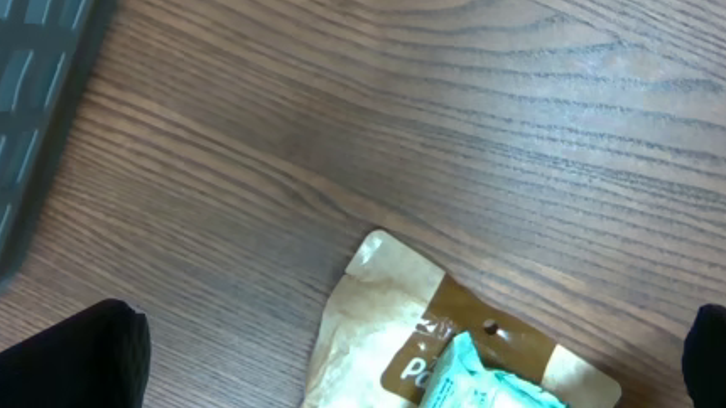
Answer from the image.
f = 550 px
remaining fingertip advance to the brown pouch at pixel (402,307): 13.1 centimeters
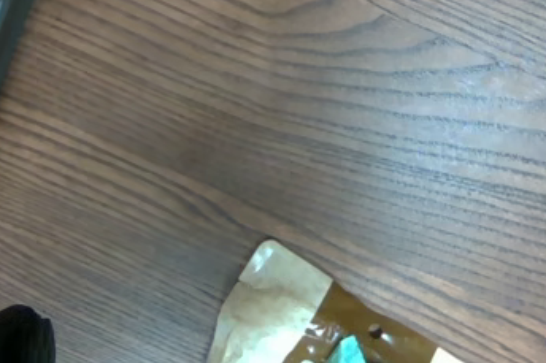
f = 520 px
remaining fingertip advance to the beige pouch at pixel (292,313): 13.1 centimeters
